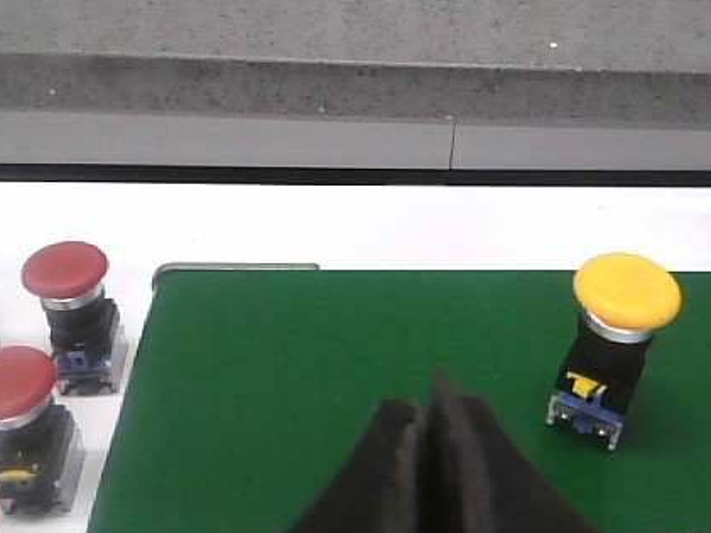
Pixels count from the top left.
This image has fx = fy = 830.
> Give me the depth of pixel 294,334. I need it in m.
0.380
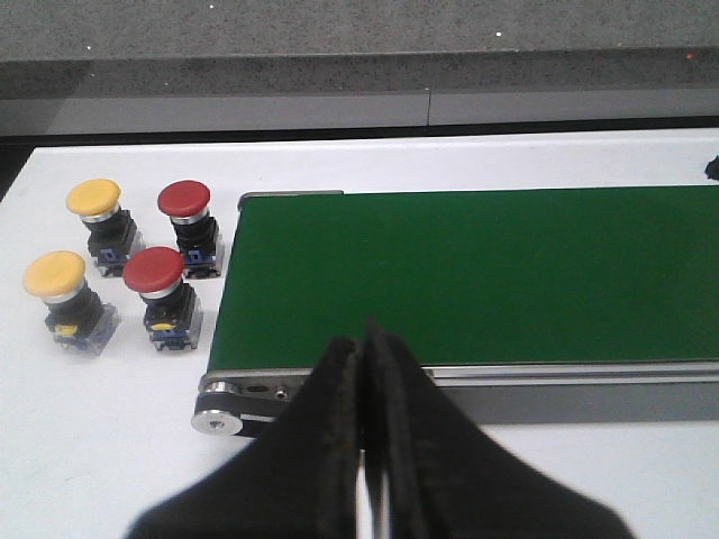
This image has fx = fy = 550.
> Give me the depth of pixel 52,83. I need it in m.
0.532
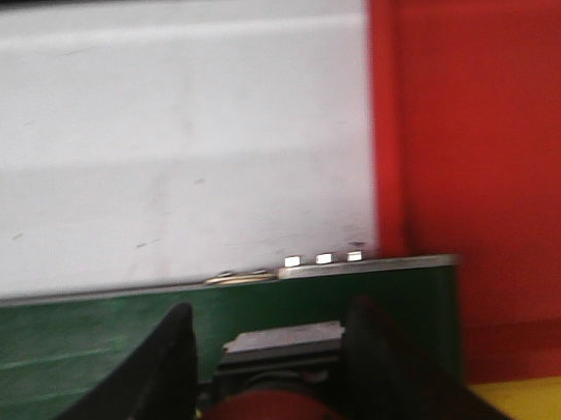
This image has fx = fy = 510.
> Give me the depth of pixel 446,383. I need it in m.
0.081
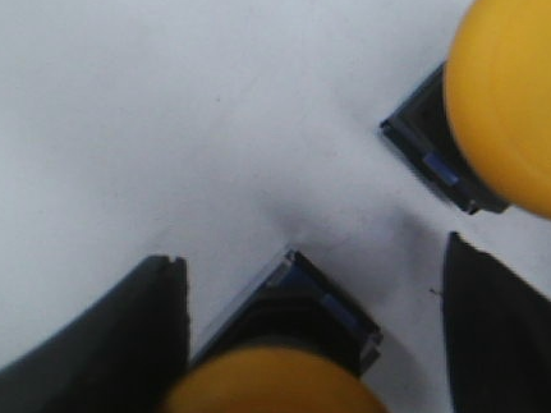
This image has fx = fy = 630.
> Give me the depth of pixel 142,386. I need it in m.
0.099
